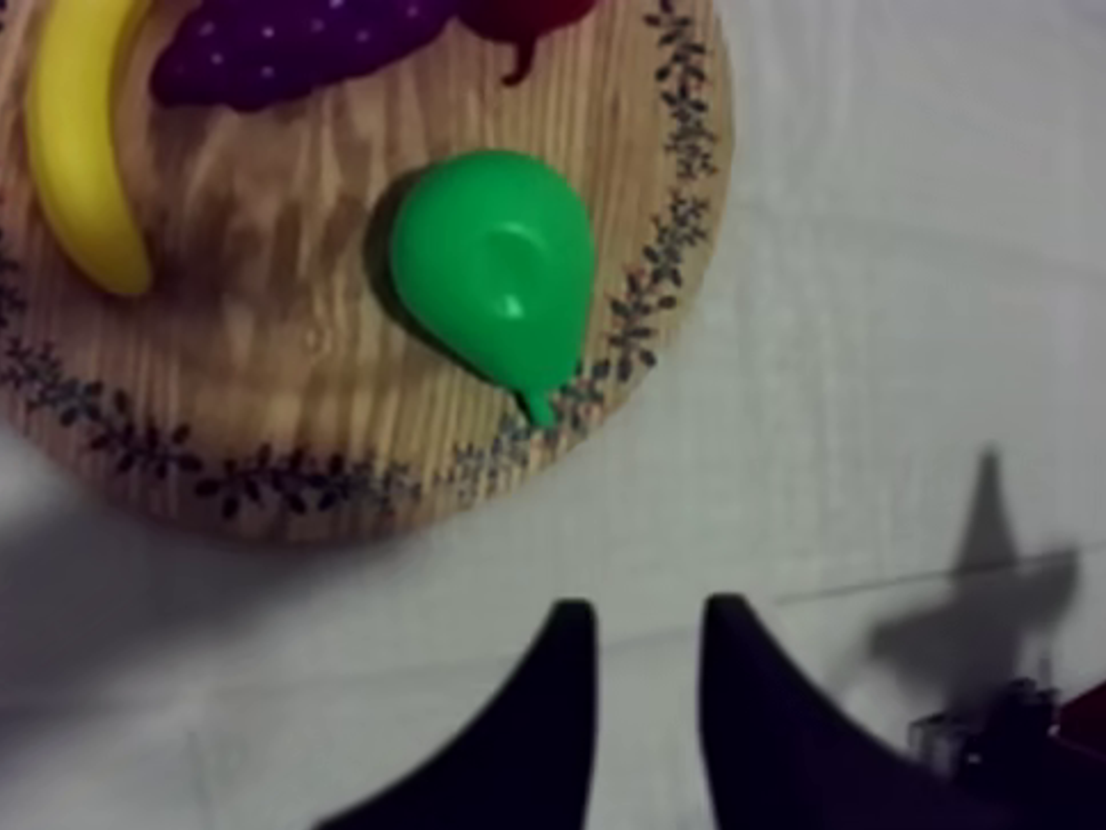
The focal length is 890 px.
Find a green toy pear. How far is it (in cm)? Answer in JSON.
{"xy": [485, 257], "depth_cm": 26.7}
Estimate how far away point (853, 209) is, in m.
0.41
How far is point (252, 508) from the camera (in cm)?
28.8
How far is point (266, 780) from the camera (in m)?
0.30
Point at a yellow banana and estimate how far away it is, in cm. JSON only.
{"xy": [83, 149], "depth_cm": 22.7}
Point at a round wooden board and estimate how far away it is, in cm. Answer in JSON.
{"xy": [284, 344], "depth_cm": 29.6}
